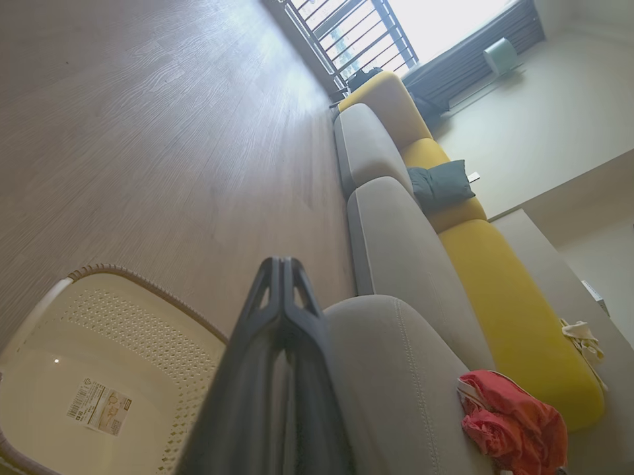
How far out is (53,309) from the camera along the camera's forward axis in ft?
1.201

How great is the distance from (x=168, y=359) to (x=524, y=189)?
2.531 meters

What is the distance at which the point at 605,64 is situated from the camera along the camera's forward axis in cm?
255.1

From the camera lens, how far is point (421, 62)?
3.492 m

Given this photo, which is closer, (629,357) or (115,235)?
(115,235)

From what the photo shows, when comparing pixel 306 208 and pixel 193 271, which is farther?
pixel 306 208

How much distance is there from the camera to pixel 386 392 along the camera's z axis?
0.591m

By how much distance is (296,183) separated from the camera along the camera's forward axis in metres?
1.497

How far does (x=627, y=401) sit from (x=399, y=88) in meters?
2.513

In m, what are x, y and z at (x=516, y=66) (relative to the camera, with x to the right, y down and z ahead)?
(1.948, -1.681, 3.230)

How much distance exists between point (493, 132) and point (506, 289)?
1.818m

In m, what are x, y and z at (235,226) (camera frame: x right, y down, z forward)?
(-0.241, -0.032, 0.940)

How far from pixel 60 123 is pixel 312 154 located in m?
1.445

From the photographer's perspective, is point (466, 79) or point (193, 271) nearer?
point (193, 271)

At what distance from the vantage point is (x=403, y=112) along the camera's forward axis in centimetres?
287.9

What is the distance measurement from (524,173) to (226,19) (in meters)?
2.252

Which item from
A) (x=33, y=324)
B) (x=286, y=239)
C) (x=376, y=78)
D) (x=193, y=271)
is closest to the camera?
(x=33, y=324)

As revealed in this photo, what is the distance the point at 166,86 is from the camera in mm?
978

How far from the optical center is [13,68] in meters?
0.560

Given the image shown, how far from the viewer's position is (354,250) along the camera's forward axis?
1593 mm

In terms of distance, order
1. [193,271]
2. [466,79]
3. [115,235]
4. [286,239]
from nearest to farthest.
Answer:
[115,235] < [193,271] < [286,239] < [466,79]

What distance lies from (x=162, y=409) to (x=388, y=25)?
3.862m

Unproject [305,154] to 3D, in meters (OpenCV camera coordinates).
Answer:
(-0.069, -0.471, 1.824)
